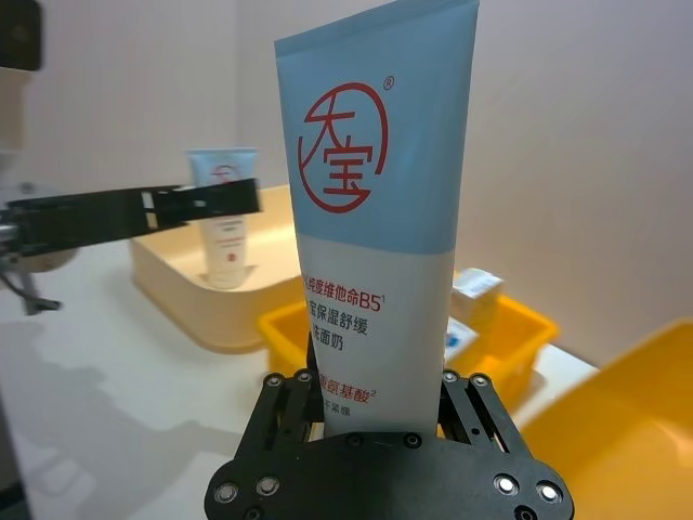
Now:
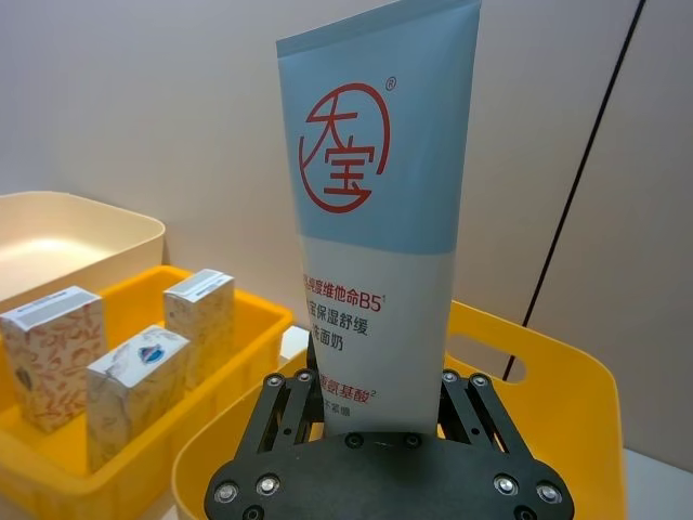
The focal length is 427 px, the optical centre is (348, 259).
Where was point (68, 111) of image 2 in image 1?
hidden
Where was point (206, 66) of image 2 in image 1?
[488, 73]
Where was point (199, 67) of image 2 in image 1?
[481, 74]
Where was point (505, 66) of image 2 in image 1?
out of view
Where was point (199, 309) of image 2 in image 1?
[474, 305]
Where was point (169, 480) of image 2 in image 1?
hidden
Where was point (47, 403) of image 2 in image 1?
hidden
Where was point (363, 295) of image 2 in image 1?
moved
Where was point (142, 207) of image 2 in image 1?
hidden
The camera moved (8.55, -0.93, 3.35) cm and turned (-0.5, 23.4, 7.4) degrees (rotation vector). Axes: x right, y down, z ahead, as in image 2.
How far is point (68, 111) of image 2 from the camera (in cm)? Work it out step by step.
Match in image 1: hidden, so can't triangulate
Depth by eye ≈ 57.6 cm
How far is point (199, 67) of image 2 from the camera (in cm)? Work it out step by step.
Match in image 1: (481, 74)
Lens distortion: small
Without the rotation = (481, 74) rotated by (0.5, -23.4, -7.4) degrees = (279, 71)
Shift in x = 279 - 199 = 80 px
Pixels from centre = 279 - 348 = -69 px
Depth = (focal length × move right - pixels from centre × move ahead) / shift = (427 × 8.55 - (-69) × 3.35) / 80 = (3650.85 - (-231.15)) / 80 = 3882 / 80 = 48.5 cm
